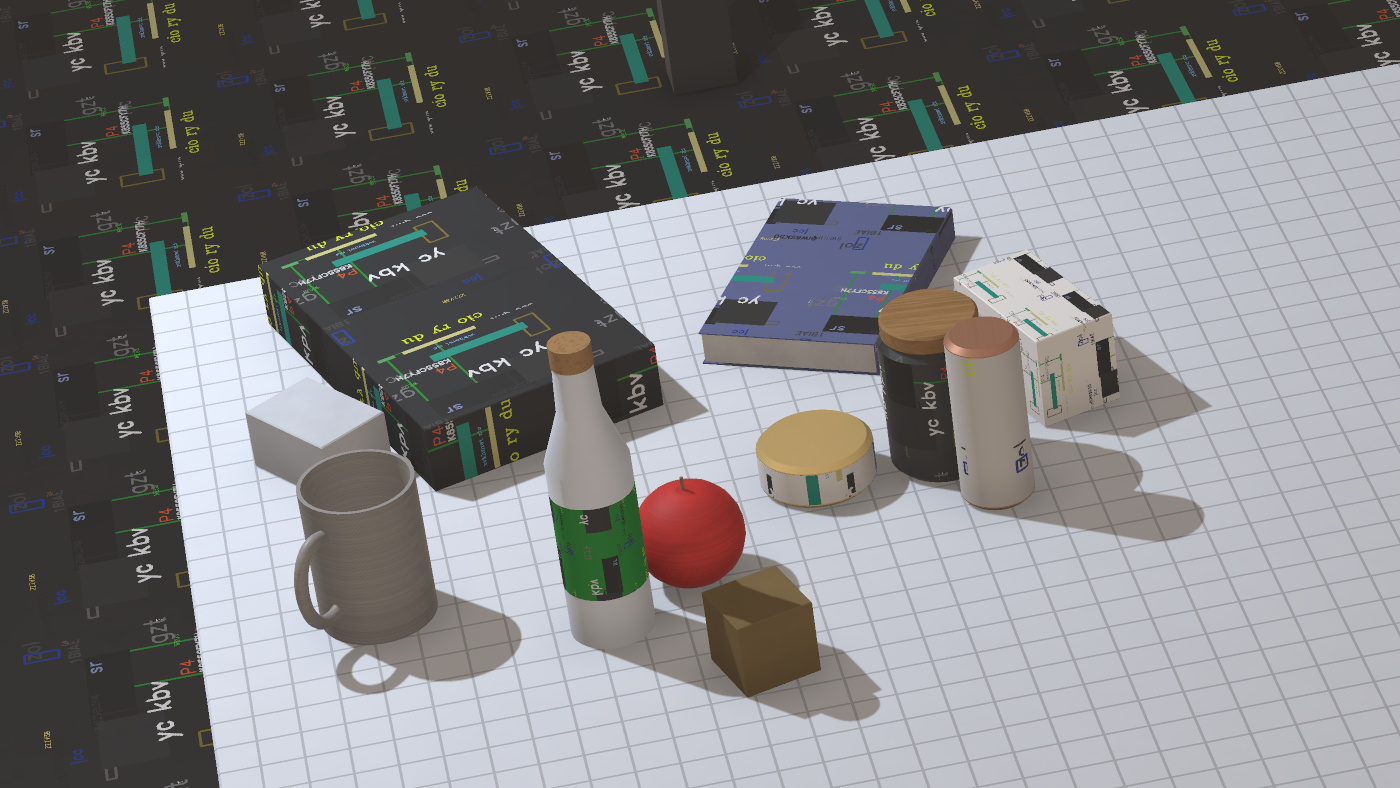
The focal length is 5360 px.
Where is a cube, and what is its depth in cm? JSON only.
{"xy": [761, 631], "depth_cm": 362.7}
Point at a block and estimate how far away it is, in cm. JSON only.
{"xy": [311, 428], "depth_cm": 392.8}
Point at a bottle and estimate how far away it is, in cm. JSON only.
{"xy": [594, 507], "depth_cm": 365.9}
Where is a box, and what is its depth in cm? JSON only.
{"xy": [1049, 334], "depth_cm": 386.3}
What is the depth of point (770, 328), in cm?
401.1
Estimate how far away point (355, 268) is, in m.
4.11
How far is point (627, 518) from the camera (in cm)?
367.6
